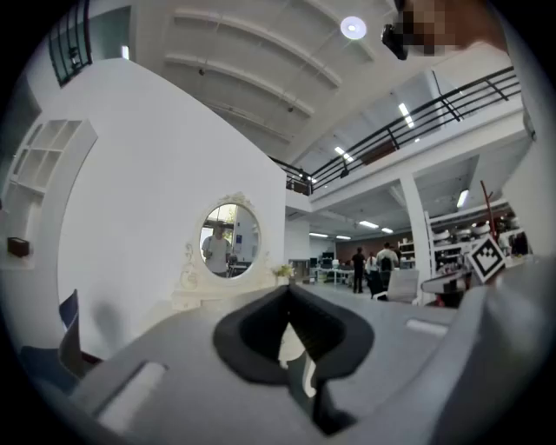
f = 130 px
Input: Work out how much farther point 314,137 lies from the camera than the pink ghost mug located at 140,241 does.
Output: no pink ghost mug in view
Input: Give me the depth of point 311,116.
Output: 150.7 in
